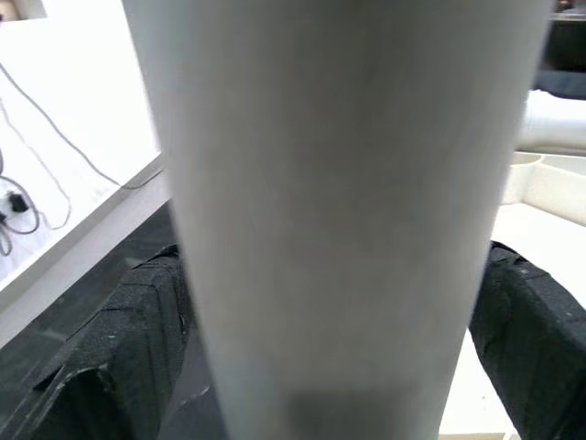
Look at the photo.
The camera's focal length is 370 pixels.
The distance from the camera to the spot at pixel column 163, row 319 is 2.9 inches.
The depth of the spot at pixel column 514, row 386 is 2.9 inches.
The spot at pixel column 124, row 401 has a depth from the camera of 2.4 inches.
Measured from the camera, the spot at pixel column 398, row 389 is 2.5 inches away.
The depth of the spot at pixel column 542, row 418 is 2.6 inches.
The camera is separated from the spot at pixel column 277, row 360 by 2.4 inches.
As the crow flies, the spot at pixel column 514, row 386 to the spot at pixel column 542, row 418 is 0.3 inches.
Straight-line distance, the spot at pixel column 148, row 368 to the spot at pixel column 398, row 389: 1.8 inches.
